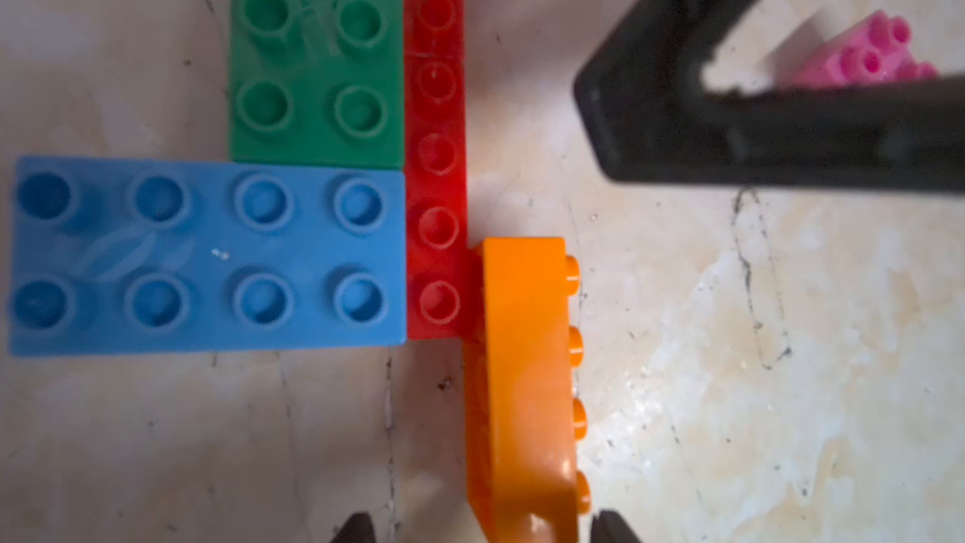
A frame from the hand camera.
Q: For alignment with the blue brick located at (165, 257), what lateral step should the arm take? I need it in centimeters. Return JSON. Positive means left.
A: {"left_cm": 5.1}
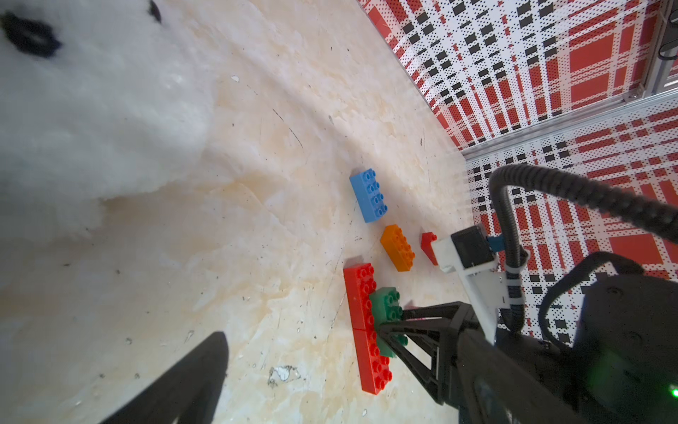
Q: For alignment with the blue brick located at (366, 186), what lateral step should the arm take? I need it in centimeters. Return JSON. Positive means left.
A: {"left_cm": -3.2}
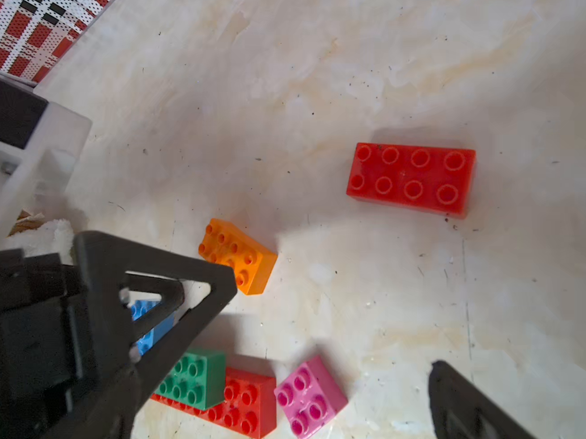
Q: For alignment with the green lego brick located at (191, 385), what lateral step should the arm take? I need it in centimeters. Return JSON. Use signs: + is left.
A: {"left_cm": 6.2}
